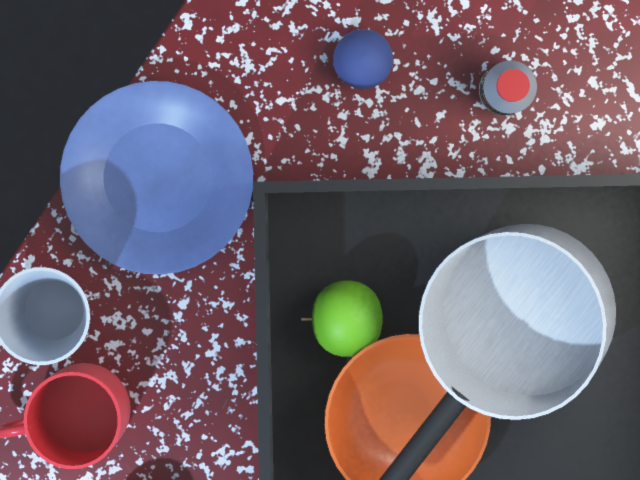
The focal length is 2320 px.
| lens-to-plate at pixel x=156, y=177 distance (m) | 2.23 |
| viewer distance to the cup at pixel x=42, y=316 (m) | 2.23 |
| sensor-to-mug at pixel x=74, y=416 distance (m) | 2.24 |
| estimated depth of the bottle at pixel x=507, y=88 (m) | 2.12 |
